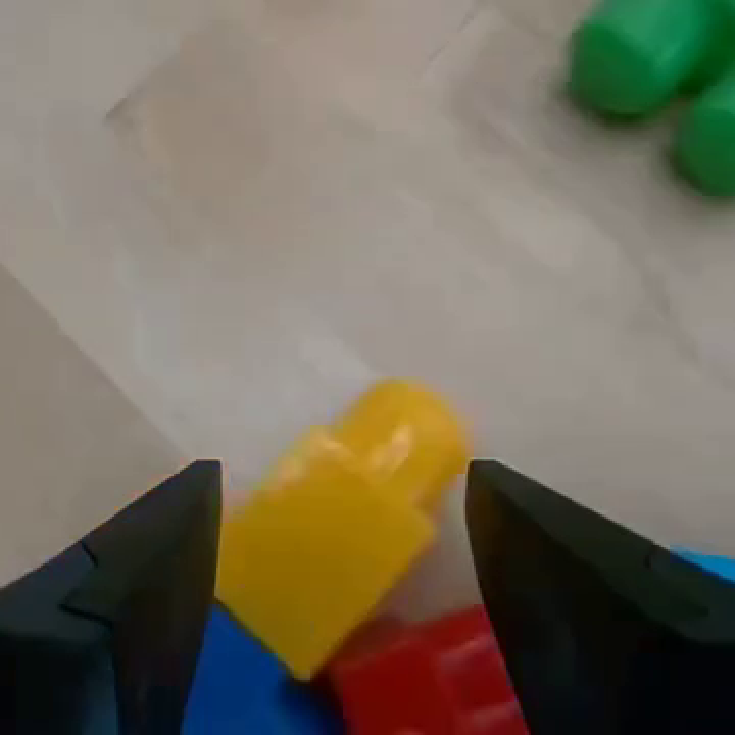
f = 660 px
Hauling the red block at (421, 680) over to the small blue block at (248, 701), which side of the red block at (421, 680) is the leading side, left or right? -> Left
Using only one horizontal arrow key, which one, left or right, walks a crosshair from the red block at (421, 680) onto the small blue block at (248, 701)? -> Left
